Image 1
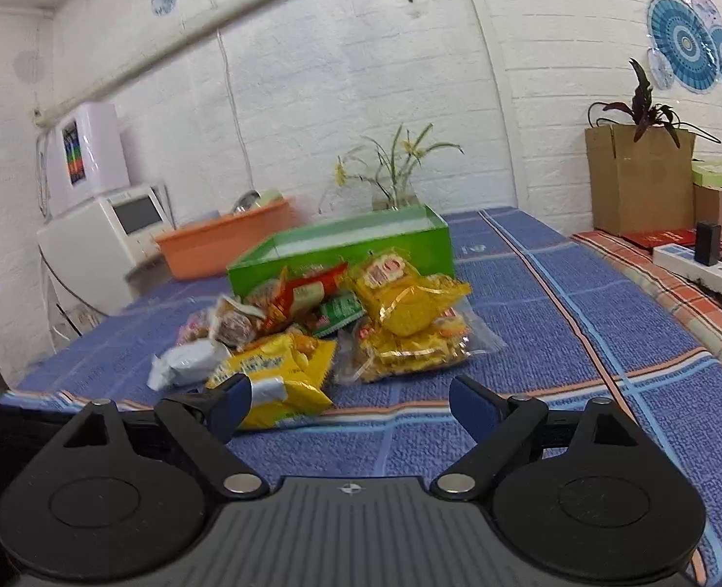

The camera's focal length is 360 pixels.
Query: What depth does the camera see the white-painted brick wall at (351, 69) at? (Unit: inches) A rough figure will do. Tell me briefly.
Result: Depth: 30 inches.
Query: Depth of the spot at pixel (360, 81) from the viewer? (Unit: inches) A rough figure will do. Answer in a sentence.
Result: It's roughly 30 inches from the lens.
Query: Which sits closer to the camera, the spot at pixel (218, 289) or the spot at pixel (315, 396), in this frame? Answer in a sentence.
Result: The spot at pixel (315, 396) is nearer.
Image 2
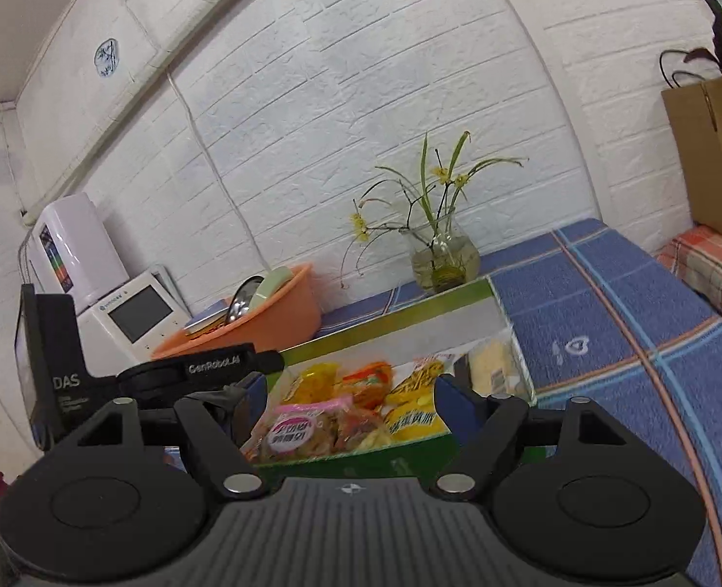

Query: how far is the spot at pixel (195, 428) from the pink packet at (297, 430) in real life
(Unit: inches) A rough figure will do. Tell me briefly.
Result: Around 9 inches, point to point.
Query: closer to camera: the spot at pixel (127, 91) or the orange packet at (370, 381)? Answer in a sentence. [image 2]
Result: The orange packet at (370, 381) is nearer.
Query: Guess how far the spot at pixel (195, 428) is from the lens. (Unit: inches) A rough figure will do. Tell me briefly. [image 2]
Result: About 3 inches.
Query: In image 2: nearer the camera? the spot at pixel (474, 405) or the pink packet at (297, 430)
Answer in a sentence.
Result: The spot at pixel (474, 405) is closer to the camera.
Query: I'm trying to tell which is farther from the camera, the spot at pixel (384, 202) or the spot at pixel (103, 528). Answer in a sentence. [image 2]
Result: The spot at pixel (384, 202) is deeper.
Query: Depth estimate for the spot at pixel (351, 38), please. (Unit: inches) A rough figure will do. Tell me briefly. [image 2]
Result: Looks like 20 inches.
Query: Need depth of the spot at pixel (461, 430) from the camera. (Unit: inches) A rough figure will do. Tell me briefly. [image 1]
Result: Approximately 8 inches.
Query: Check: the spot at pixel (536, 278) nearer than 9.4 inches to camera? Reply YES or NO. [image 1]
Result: NO
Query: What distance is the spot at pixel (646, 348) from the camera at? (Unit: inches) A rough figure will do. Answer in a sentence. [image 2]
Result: It's about 9 inches away.
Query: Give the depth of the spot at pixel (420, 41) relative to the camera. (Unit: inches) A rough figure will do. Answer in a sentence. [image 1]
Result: I'd estimate 28 inches.
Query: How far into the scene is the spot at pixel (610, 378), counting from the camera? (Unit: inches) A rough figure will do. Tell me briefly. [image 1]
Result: Looks like 8 inches.
